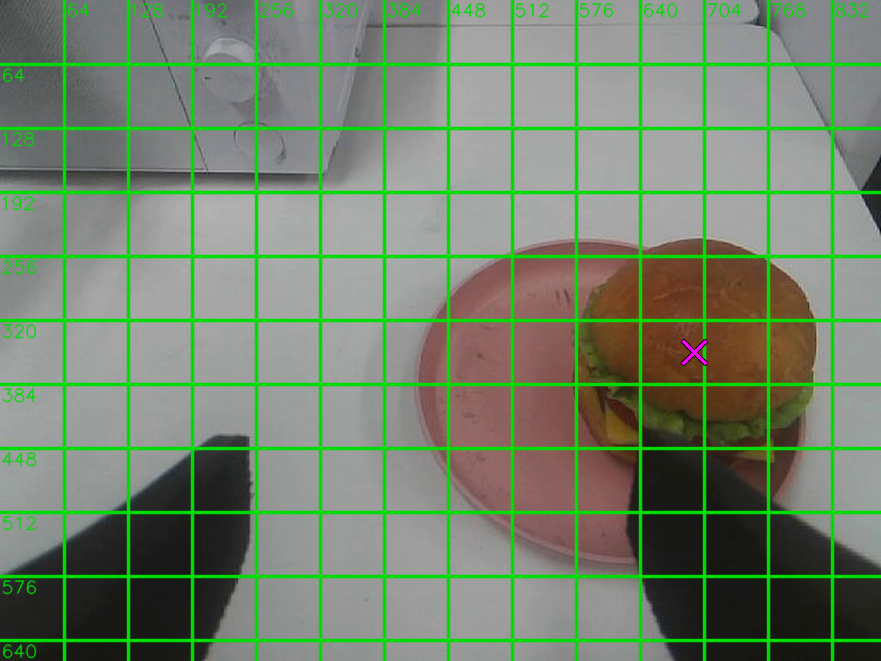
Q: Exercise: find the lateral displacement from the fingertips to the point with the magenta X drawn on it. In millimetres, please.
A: right by 118 mm
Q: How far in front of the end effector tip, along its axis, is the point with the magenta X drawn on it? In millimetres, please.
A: 178 mm
